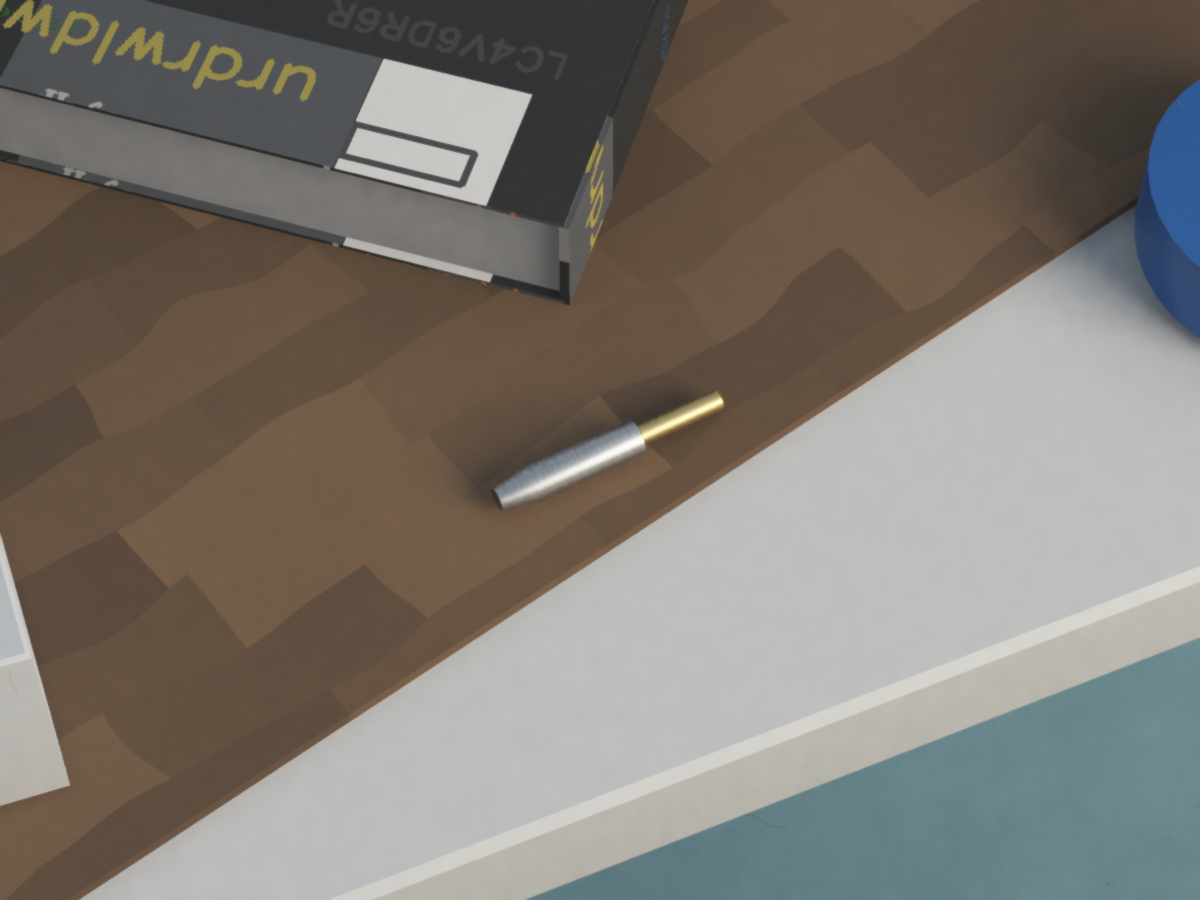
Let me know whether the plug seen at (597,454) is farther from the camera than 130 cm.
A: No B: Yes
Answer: A
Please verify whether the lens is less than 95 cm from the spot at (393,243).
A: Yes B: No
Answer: A
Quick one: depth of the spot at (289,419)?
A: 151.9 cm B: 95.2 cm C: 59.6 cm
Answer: C
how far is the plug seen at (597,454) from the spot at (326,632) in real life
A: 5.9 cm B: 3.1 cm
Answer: A
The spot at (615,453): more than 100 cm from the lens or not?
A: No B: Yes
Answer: A
